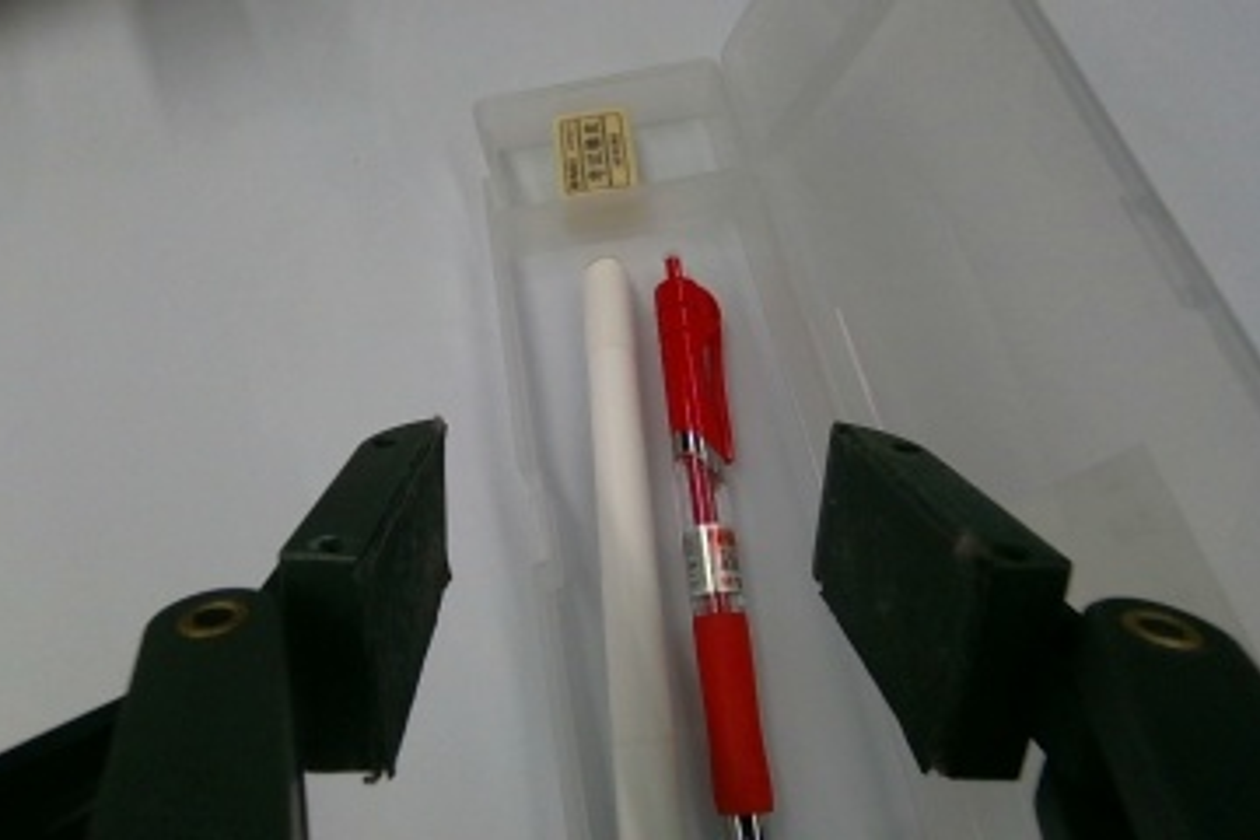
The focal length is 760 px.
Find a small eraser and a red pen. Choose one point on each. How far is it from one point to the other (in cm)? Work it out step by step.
Small eraser: pixel (596, 152), depth ≈ 21.4 cm
Red pen: pixel (712, 526), depth ≈ 16.9 cm
Offset across the image ≈ 10.2 cm
Depth offset = 21.4 − 16.9 = 4.5 cm
Total distance = √(offset across the image² + depth offset²) = √(10.2² + 4.5²) = 11.1 cm
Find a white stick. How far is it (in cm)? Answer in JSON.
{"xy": [614, 509], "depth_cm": 18.1}
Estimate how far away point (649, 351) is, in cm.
20.2
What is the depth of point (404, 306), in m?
0.22
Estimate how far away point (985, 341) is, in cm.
19.2
